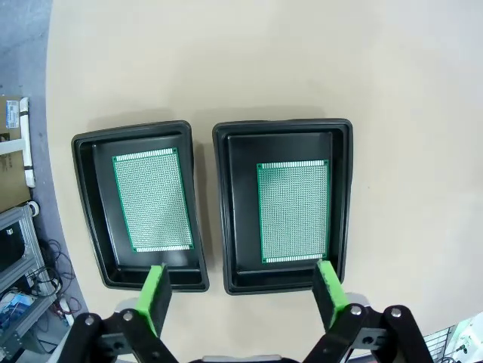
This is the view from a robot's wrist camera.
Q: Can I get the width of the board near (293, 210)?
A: The board near (293, 210): about 8.1 cm.
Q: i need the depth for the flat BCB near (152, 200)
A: 29.9 cm or so.
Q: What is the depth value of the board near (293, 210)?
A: The depth is 30.3 cm.
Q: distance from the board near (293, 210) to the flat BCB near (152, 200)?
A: ~16.1 cm
